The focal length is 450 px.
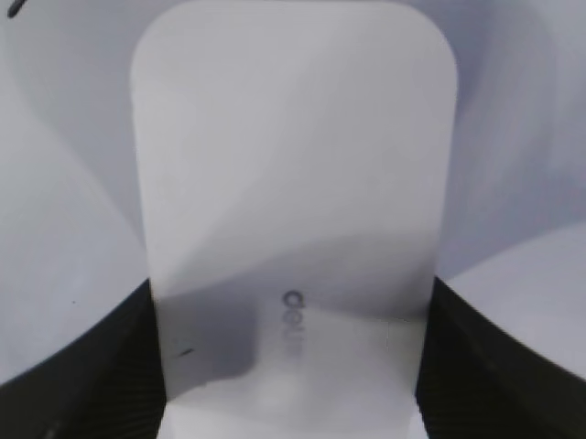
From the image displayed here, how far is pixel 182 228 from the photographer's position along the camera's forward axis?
0.294 ft

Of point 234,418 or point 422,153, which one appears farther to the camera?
point 234,418

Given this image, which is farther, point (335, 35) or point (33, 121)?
point (33, 121)

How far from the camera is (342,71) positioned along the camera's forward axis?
8.0 centimetres

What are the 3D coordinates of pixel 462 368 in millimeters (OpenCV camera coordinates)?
(30, 30, 82)

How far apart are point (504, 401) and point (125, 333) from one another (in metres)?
0.066

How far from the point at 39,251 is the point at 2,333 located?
35 millimetres

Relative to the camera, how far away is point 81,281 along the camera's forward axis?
5.63 inches

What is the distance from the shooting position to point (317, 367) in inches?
3.99

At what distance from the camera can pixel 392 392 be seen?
10.5 cm

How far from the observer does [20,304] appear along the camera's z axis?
0.144 meters

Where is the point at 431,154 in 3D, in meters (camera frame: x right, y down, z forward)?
(0.026, -0.009, 0.085)

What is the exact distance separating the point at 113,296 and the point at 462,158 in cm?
11.5

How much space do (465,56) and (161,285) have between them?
3.60 inches

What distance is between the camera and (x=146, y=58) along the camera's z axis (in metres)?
0.079

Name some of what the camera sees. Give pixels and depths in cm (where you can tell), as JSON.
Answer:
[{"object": "short black marker stroke", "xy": [14, 10]}, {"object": "white eraser", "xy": [293, 183], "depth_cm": 8.6}]

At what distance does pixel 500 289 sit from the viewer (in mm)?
143

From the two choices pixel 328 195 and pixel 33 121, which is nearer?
pixel 328 195
